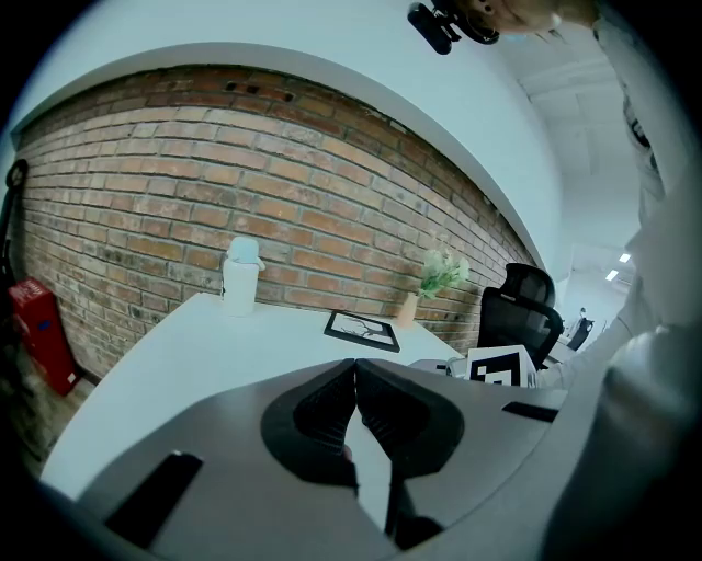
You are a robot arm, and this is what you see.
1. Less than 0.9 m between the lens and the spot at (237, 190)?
yes
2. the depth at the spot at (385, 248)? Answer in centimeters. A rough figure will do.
55 cm
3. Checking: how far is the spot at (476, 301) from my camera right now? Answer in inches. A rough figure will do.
34 in
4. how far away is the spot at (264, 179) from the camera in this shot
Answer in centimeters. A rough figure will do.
37 cm
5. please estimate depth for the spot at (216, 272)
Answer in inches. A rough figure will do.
15 in
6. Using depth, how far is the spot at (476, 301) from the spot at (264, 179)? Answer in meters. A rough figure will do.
1.17 m
